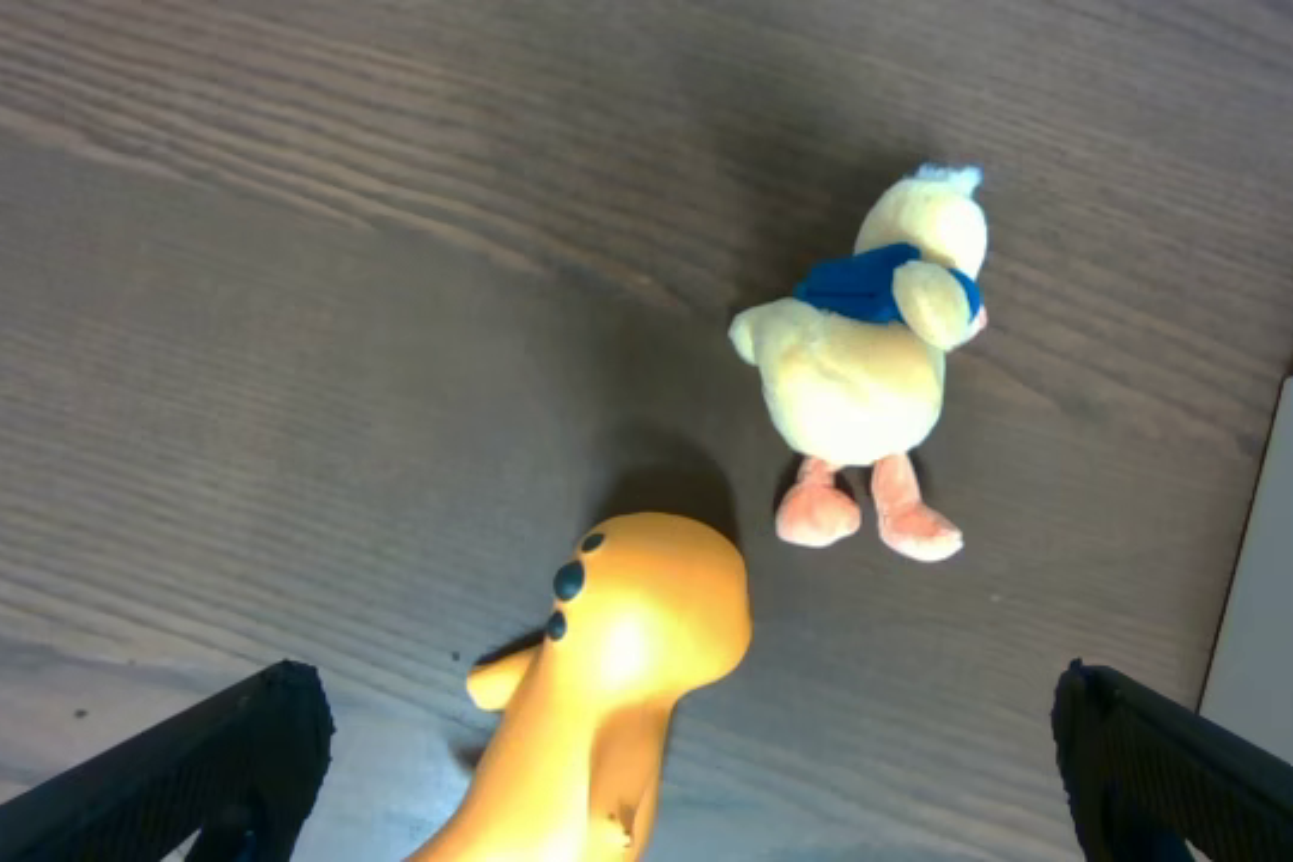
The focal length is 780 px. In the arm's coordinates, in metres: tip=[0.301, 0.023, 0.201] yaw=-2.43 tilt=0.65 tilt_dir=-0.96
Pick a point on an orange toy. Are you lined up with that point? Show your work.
Orange toy: pixel (647, 633)
Going straight down, the gripper lands at: (641, 629)
Error right in the picture ≈ 0.003 m
Error up in the picture ≈ -0.001 m
Picture right, in the arm's axes = (cos(yaw), sin(yaw)) = (cos(-2.43), sin(-2.43)) = (-0.757, -0.653)
Picture up, in the arm's axes = (-sin(yaw), cos(yaw)) = (0.653, -0.757)
Move = error right × picture right + error up × picture up = 0.003 × (-0.757, -0.653) + (-0.001) × (0.653, -0.757) = (-0.003, -0.001) m
Goal = tip + move = (0.301, 0.023) + (-0.003, -0.001) = (0.298, 0.022) m
Length of the move = √((-0.003)² + (-0.001)²) = 0.003 m
Lined up (within 0.02 m)? 0.003 < 0.02, so yes
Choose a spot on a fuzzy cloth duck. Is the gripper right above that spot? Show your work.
Fuzzy cloth duck: pixel (846, 345)
Going straight down, the gripper lands at: (641, 629)
Error right in the picture ≈ 0.067 m
Error up in the picture ≈ 0.093 m
Picture right, in the arm's axes = (cos(yaw), sin(yaw)) = (cos(-2.43), sin(-2.43)) = (-0.757, -0.653)
Picture up, in the arm's axes = (-sin(yaw), cos(yaw)) = (0.653, -0.757)
Move = error right × picture right + error up × picture up = 0.067 × (-0.757, -0.653) + 0.093 × (0.653, -0.757) = (0.010, -0.114) m
Goal = tip + move = (0.301, 0.023) + (0.010, -0.114) = (0.311, -0.091) m
Length of the move = √(0.010² + (-0.114)²) = 0.114 m
Lined up (within 0.02 m)? 0.114 ≥ 0.02, so no
